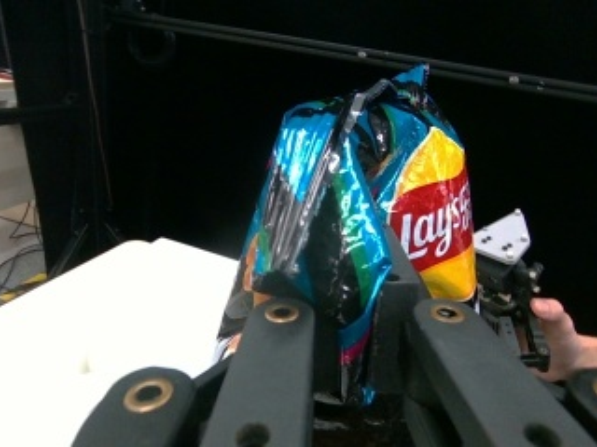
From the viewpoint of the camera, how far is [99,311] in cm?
51.2

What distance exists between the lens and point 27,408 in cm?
37.3

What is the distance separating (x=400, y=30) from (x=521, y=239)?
956 millimetres

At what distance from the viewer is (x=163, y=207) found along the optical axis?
1.602 metres

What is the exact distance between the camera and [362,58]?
45.51 inches

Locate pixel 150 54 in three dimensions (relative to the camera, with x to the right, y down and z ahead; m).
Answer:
(-0.517, -0.590, 1.413)

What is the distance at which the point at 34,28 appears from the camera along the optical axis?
1156 millimetres

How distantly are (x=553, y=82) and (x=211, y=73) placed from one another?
39.63 inches

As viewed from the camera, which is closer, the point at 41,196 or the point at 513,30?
the point at 513,30

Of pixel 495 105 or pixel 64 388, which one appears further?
pixel 495 105

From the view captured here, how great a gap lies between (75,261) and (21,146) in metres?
0.588

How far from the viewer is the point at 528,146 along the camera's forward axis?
111.4 cm

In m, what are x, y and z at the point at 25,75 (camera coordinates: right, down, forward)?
(-0.791, -0.429, 1.172)

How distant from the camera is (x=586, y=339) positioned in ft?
1.358

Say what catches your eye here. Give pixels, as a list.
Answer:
- chip bag [346, 176]

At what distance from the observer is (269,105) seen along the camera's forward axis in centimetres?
131.4

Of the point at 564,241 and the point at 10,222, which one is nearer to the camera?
the point at 564,241

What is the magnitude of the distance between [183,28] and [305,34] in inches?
15.73
